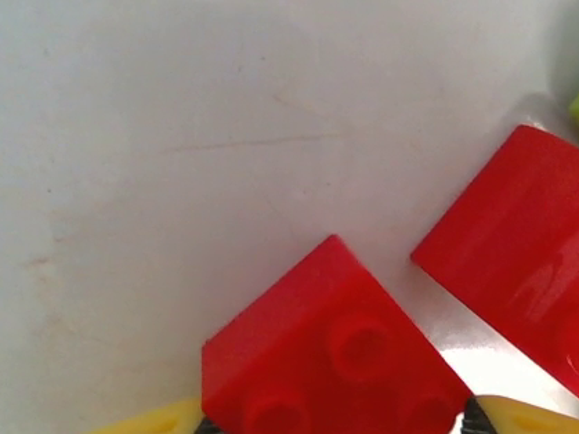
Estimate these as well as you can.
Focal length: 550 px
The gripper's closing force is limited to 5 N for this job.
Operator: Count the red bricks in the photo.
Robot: There are two red bricks.
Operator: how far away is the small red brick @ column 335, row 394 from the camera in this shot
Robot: Approx. 0.081 m
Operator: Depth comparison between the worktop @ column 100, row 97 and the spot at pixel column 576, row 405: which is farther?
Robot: The spot at pixel column 576, row 405
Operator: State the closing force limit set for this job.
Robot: The closing force limit is 5 N.
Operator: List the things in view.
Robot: Red toy bricks, yellow gripper fingers, white surface, part of a green object
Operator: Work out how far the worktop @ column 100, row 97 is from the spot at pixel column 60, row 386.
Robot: Approx. 0.049 m
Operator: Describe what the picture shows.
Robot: A gripper with yellow fingers is at a red toy brick on a scuffed white surface, with another red brick to the right and a bit of something green at the edge.
